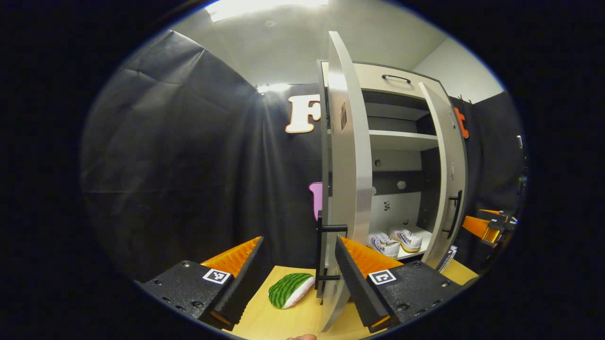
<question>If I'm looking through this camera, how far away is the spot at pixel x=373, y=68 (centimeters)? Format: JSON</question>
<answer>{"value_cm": 35.8}</answer>
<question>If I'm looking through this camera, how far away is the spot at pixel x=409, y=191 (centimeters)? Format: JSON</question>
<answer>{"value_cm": 60.5}</answer>
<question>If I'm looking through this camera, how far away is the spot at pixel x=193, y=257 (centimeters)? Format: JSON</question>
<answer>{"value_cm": 33.3}</answer>
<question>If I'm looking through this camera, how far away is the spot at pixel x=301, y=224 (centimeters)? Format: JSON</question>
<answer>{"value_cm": 80.6}</answer>
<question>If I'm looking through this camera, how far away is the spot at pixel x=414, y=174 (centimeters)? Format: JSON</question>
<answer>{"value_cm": 60.2}</answer>
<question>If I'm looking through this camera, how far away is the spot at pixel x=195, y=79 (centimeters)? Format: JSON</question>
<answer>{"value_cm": 36.6}</answer>
